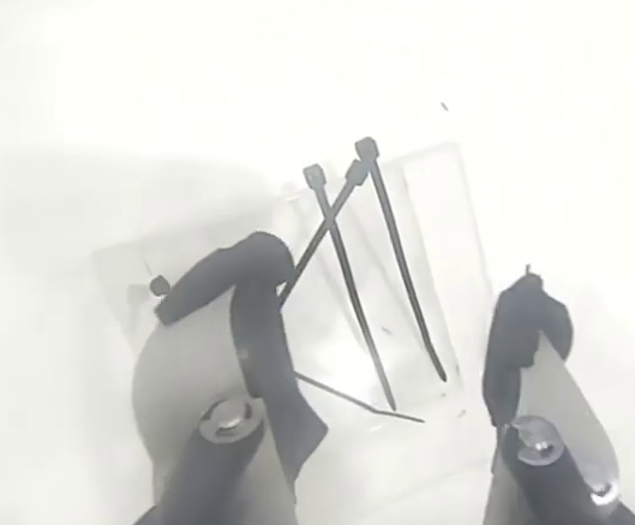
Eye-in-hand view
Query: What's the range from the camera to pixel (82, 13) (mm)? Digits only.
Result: 163
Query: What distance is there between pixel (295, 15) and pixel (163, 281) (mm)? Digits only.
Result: 89
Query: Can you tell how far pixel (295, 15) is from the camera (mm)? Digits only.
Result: 170
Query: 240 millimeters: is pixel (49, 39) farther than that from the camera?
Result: no
